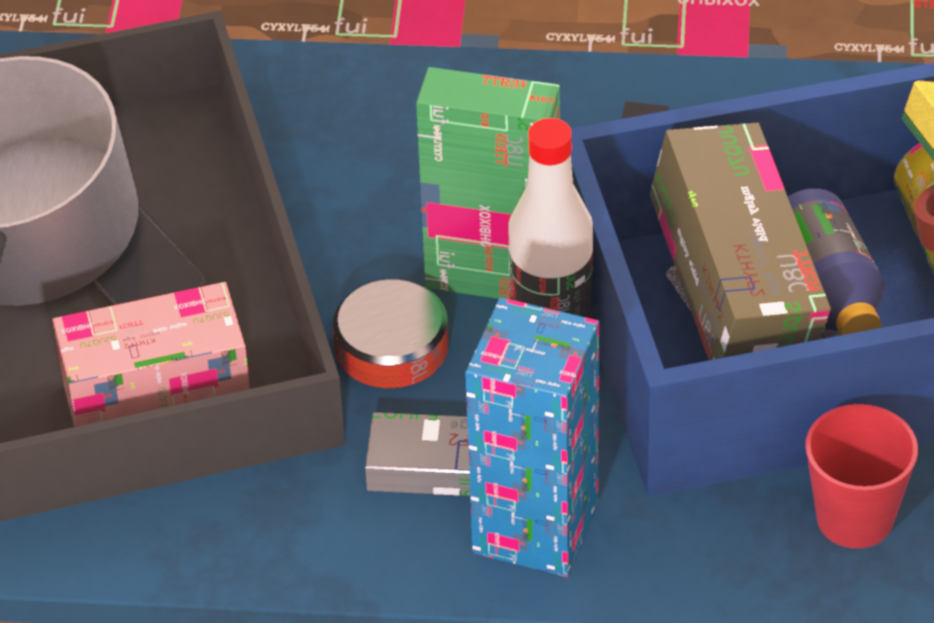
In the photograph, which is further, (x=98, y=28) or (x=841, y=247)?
(x=98, y=28)

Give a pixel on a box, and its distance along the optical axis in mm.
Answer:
(736, 241), 2460 mm

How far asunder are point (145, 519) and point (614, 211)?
17.08 inches

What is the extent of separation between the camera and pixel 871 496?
2376mm

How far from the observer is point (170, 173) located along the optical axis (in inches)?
106.15

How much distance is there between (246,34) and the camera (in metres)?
4.019

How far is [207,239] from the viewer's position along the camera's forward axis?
2.647 metres

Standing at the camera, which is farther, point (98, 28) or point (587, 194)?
point (98, 28)

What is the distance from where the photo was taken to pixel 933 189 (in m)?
2.529

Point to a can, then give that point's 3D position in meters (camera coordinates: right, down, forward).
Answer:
(390,334), at (-0.056, 0.017, 2.534)

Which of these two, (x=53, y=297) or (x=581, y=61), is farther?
(x=581, y=61)

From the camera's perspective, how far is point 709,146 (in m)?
2.518

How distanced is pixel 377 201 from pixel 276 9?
55.42 inches

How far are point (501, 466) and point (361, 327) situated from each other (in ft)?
0.755

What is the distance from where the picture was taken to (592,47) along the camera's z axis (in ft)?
13.091

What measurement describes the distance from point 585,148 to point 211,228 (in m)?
0.313

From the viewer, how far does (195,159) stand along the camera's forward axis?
2706mm

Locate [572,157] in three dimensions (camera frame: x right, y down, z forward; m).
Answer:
(0.078, -0.114, 2.533)

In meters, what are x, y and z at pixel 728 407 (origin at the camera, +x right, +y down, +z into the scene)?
(0.184, 0.067, 2.417)
